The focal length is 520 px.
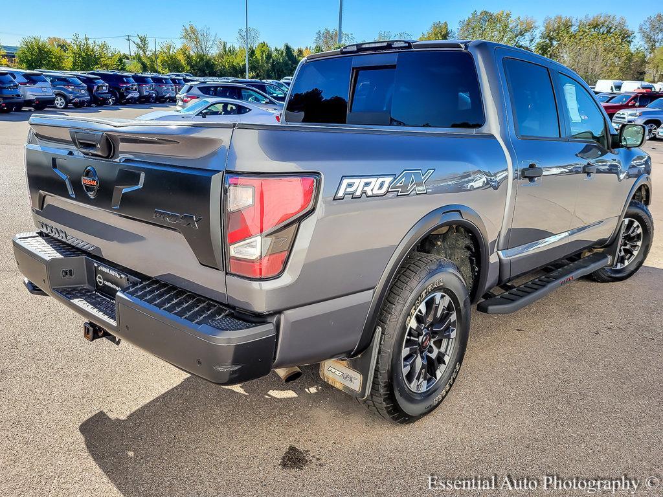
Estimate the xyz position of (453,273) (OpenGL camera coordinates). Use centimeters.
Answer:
(66, -13, -278)

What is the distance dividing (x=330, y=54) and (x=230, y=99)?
446 inches

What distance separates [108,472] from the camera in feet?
7.71

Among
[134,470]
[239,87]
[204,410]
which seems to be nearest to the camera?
[134,470]

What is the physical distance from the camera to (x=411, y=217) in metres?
2.49

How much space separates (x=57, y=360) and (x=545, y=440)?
295 centimetres

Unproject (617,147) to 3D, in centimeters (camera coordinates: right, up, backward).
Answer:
(255, 90, -461)

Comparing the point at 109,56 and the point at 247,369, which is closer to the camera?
the point at 247,369

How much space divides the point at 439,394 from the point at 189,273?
157 centimetres

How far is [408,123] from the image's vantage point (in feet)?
11.4

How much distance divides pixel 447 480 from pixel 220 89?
17.7m

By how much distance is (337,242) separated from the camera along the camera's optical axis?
2145 mm

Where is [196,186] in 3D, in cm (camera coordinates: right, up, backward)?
(-53, 24, -204)

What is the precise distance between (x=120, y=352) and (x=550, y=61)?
371 cm

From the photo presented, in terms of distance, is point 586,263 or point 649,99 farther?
point 649,99

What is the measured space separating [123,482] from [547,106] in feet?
11.7

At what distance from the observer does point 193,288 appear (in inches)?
86.6

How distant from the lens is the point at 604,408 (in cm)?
301

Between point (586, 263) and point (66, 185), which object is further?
point (586, 263)

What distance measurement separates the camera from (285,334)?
207cm

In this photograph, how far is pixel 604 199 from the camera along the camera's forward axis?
4.36 metres

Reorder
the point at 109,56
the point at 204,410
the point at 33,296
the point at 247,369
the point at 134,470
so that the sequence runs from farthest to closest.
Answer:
the point at 109,56 > the point at 33,296 > the point at 204,410 > the point at 134,470 > the point at 247,369

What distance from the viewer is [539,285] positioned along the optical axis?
376cm
